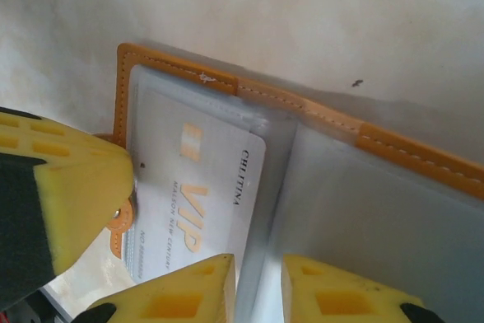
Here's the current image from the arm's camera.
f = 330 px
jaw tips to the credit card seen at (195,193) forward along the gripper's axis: 0.8 in
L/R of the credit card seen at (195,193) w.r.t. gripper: left
